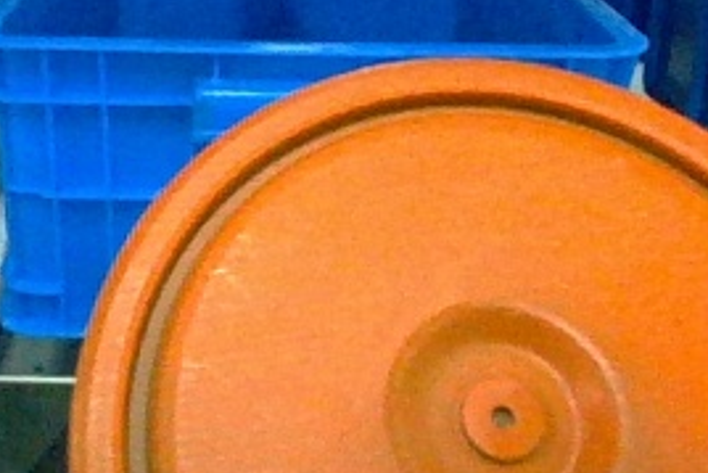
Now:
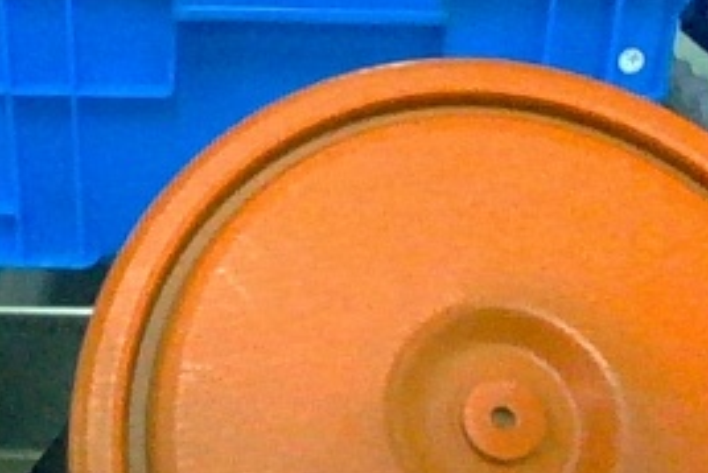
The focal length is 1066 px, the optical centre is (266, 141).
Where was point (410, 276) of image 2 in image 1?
moved
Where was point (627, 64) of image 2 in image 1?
hidden
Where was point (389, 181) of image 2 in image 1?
moved
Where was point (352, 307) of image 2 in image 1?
moved
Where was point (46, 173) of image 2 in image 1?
[85, 260]
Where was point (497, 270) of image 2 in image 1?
moved
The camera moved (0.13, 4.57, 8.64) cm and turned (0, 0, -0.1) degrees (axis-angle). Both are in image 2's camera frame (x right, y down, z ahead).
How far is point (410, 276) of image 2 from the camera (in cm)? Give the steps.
Match in image 1: it moved, so can't triangulate
Depth ≈ 6.5 cm
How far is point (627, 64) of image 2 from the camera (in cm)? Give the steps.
Match in image 1: hidden, so can't triangulate
Depth ≈ 42.6 cm
